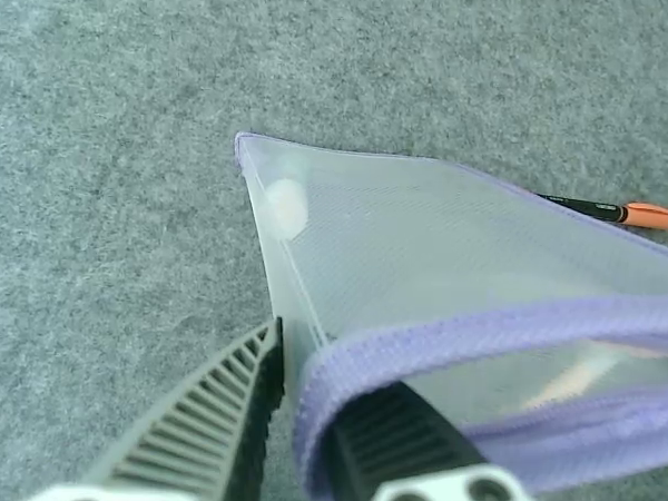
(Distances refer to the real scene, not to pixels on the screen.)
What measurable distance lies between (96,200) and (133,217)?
0.019m

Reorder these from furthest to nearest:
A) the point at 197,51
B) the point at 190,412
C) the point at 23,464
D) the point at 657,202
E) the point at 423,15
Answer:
the point at 657,202 → the point at 423,15 → the point at 197,51 → the point at 23,464 → the point at 190,412

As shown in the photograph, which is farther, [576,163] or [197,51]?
[576,163]

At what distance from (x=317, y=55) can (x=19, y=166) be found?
0.170 m

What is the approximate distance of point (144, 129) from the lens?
26.3cm

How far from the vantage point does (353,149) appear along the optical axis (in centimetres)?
29.6

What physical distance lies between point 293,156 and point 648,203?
0.257 m

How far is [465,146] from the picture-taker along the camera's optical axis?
32.0 centimetres

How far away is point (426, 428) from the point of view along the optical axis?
93 millimetres

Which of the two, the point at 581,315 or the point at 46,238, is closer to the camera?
the point at 581,315

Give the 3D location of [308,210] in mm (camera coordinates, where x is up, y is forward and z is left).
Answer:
(19, 237, 12)

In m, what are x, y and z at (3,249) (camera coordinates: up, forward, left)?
(0.000, 0.238, 0.158)

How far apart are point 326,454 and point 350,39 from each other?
0.262 metres

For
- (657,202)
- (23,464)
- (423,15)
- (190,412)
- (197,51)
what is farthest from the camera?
(657,202)

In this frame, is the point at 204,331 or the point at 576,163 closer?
the point at 204,331

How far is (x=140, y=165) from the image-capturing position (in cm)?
26.1

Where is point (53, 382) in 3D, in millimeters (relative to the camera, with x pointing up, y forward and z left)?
(-63, 238, 133)

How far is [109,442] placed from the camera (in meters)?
0.242

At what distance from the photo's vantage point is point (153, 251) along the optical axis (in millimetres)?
258

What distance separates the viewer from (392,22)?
31.3cm

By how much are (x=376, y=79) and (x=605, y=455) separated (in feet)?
0.778

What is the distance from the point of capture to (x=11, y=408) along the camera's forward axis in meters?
0.232

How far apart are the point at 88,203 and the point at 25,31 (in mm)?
92
